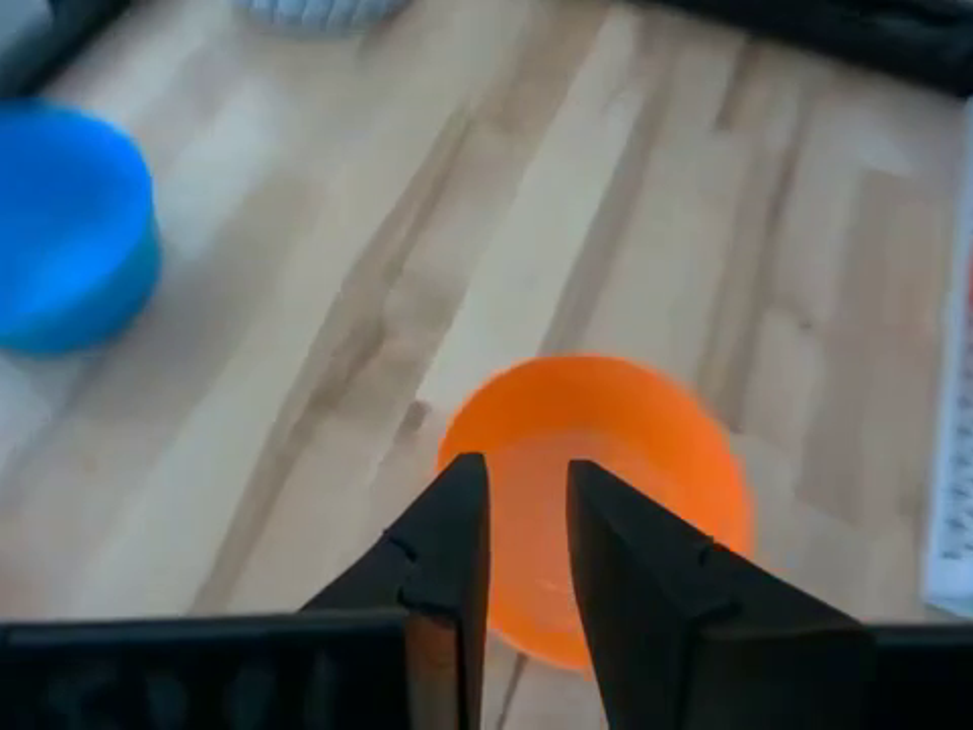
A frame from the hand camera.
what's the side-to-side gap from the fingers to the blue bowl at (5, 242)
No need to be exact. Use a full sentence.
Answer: The lateral shift required before the jaws line up with the blue bowl is 24 cm to the left.
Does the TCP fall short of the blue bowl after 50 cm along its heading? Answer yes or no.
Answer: No.
